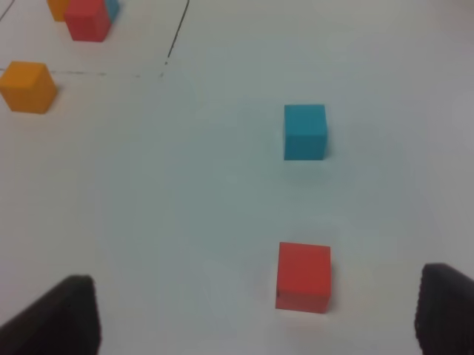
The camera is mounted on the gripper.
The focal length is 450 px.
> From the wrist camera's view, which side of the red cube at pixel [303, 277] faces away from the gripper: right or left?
right
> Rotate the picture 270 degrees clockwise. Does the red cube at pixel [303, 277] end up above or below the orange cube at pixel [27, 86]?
above
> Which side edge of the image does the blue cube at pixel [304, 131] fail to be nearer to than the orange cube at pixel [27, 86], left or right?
left
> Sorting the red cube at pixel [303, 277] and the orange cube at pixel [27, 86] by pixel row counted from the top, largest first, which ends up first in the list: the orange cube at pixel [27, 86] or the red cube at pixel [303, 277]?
the red cube
